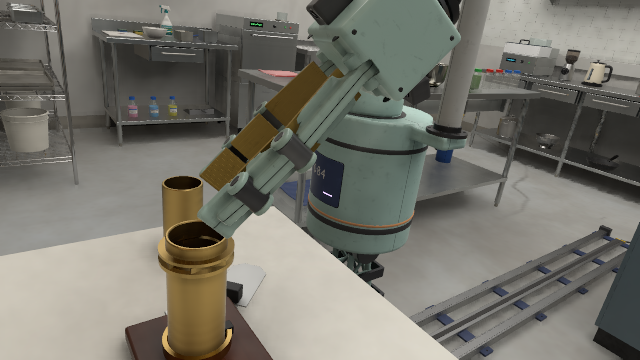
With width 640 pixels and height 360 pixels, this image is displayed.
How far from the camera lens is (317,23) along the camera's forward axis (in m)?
0.395

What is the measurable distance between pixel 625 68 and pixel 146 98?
481.4 centimetres

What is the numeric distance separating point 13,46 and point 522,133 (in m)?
5.270

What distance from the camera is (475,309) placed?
1954mm

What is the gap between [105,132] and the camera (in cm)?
384.7

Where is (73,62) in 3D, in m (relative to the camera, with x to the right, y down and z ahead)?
(-2.214, -1.055, 3.667)

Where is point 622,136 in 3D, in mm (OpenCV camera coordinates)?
(3116, -448, 4206)

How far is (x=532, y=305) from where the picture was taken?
196.8 cm

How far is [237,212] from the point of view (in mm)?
331

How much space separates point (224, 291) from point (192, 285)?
4.0 cm

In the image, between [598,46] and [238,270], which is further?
[598,46]

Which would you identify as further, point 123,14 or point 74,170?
point 123,14

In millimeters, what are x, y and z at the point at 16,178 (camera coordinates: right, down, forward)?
(-2026, -10, 2725)

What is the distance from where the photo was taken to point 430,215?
2907 mm

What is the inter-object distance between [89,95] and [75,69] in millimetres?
253

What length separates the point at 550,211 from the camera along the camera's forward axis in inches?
127.25

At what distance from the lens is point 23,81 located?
8.594 ft

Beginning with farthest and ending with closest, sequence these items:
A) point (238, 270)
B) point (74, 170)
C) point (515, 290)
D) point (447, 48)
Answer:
point (74, 170) > point (515, 290) > point (238, 270) > point (447, 48)

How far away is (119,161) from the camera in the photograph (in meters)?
3.208

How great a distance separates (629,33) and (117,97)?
4.850 metres

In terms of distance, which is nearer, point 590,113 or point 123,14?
point 123,14

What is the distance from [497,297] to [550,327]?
0.850 ft

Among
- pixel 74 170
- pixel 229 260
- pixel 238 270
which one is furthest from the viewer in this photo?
pixel 74 170
